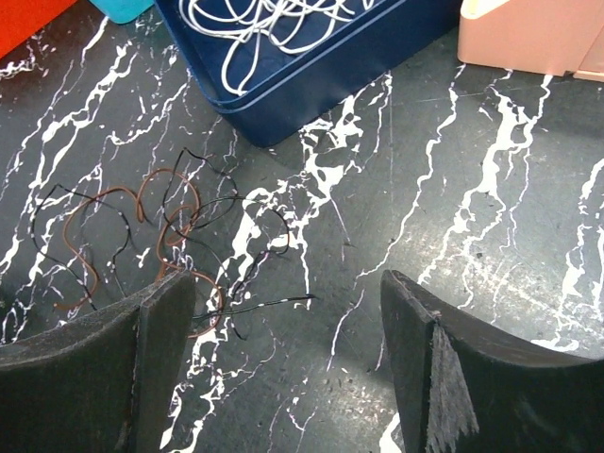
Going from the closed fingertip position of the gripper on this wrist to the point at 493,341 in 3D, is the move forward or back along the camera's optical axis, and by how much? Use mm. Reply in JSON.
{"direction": "back", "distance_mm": 70}

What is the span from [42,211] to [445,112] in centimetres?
33.0

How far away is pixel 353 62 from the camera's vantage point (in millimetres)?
254

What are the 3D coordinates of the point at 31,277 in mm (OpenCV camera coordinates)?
(-223, 42, 337)

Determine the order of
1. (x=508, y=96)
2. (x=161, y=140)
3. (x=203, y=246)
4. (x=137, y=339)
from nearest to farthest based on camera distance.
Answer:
(x=137, y=339), (x=508, y=96), (x=203, y=246), (x=161, y=140)

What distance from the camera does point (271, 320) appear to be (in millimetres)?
267

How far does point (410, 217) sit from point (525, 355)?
19.0 centimetres

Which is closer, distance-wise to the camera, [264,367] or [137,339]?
[137,339]

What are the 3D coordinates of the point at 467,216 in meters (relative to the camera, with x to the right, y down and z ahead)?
(0.099, -0.006, 0.243)

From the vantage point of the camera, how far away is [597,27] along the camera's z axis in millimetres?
200

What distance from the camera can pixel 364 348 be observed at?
0.245m

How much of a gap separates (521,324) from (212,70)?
27.6 cm

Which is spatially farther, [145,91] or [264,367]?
[145,91]

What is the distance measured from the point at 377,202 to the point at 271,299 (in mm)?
94

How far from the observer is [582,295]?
216 mm

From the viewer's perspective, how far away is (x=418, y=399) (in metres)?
0.100

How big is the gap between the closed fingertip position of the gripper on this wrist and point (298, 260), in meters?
0.121

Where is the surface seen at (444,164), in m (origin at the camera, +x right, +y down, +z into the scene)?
(0.089, -0.038, 0.254)

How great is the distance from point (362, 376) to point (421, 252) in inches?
3.23

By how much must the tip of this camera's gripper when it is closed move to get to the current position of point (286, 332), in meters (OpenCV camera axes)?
(-0.004, 0.049, 0.113)

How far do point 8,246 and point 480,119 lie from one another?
0.386m

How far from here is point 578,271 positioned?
220 millimetres

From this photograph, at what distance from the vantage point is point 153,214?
313mm

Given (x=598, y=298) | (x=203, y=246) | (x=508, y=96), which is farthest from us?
(x=203, y=246)

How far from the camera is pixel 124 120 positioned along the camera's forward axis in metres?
0.341

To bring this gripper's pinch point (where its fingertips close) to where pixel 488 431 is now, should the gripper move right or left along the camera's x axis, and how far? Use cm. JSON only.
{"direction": "right", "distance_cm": 3.6}
